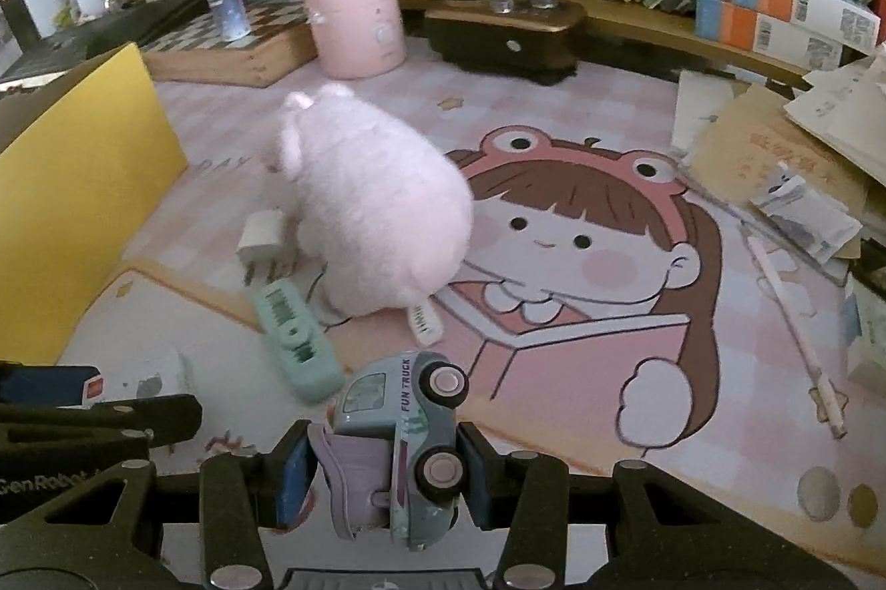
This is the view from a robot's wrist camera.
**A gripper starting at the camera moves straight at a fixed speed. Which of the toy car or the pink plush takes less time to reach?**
the toy car

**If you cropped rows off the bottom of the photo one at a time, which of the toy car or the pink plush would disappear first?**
the toy car

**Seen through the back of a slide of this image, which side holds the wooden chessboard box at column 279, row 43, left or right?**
right

